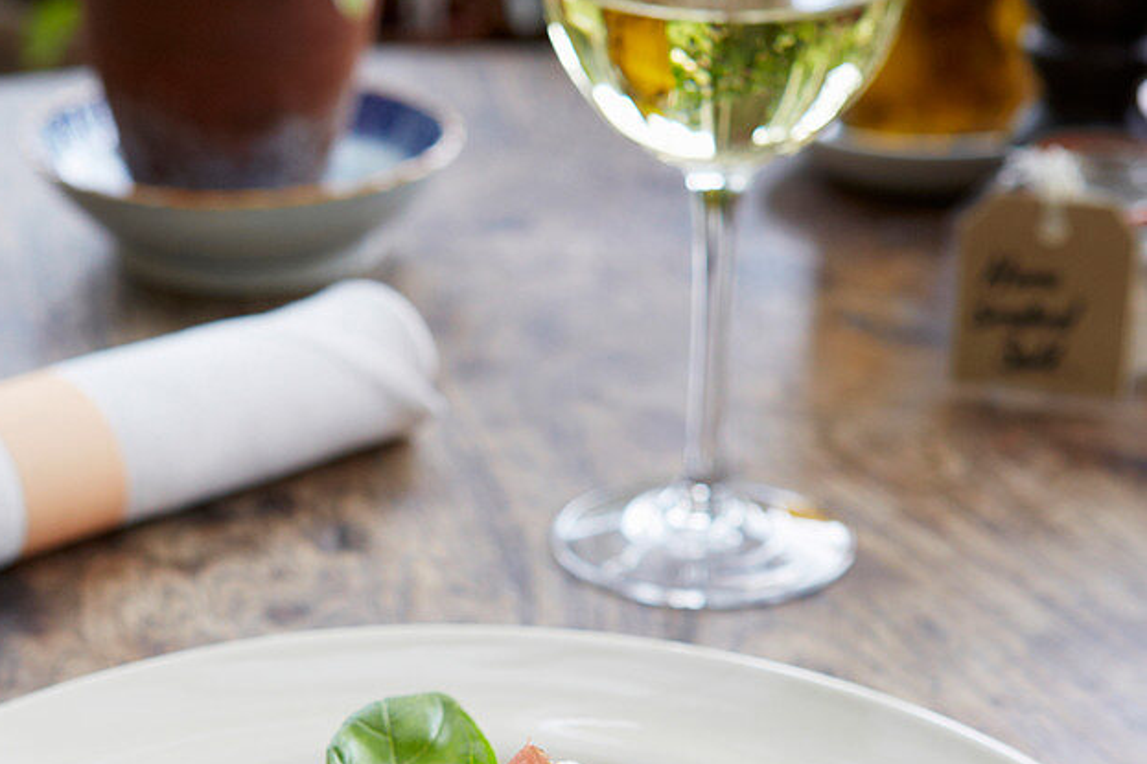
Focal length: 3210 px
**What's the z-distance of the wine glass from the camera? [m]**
That's 0.798 m.

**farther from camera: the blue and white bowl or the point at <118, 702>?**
The blue and white bowl is deeper.

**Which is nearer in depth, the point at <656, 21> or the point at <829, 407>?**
The point at <656, 21> is closer to the camera.

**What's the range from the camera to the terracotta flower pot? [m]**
Roughly 0.961 m from the viewpoint.

